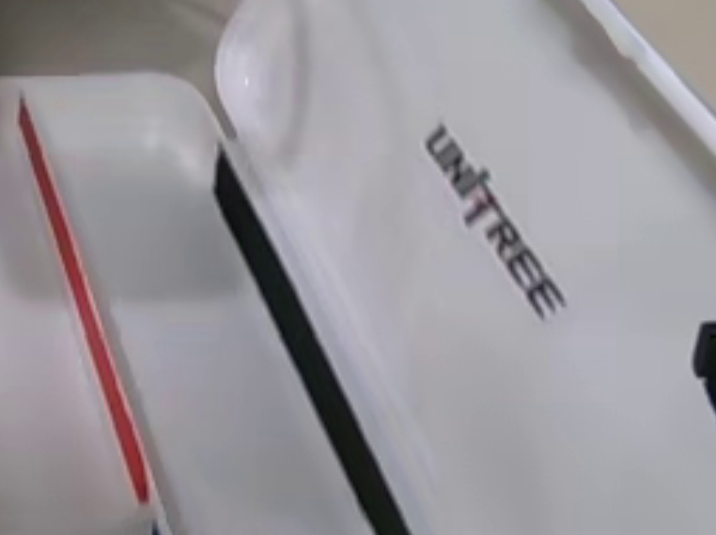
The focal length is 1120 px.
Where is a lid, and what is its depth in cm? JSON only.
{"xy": [511, 218], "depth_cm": 22.3}
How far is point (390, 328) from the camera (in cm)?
24.3
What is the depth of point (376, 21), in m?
0.27
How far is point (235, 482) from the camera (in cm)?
23.7
